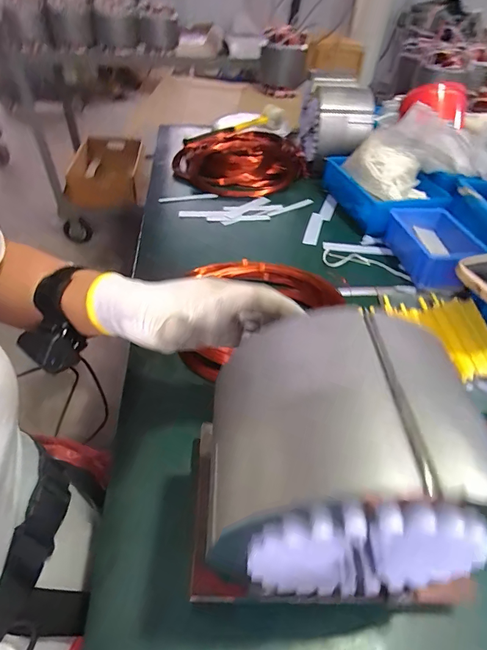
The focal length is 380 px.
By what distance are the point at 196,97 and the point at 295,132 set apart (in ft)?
1.96

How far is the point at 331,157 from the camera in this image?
2.404 feet

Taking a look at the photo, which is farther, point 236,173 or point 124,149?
point 124,149

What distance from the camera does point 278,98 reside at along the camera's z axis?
4.205 feet

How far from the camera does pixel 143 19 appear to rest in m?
1.52

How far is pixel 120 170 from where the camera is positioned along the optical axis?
187.0 cm

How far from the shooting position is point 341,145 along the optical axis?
741mm

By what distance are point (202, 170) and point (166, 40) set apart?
114.6cm

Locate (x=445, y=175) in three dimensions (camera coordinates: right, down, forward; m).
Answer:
(0.341, -0.254, 0.640)

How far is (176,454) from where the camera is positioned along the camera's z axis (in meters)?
0.35

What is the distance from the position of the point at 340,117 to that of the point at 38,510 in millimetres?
762

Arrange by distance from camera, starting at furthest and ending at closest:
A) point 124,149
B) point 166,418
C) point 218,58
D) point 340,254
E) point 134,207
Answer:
1. point 124,149
2. point 134,207
3. point 218,58
4. point 340,254
5. point 166,418

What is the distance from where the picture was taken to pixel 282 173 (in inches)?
30.79

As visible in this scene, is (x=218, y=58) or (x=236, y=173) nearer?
(x=236, y=173)

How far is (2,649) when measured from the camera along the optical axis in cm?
27.1

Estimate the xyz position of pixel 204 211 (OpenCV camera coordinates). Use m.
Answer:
(-0.070, -0.200, 0.668)

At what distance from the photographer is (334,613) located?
10.86 inches

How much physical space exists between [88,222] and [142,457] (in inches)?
75.03

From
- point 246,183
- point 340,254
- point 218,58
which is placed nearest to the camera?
point 340,254

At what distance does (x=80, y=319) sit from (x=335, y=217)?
0.50 meters

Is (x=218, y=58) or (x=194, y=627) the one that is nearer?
(x=194, y=627)

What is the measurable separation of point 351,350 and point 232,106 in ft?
4.34

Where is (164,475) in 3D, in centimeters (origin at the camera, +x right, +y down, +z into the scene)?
(-7.0, 13.3, 33.5)
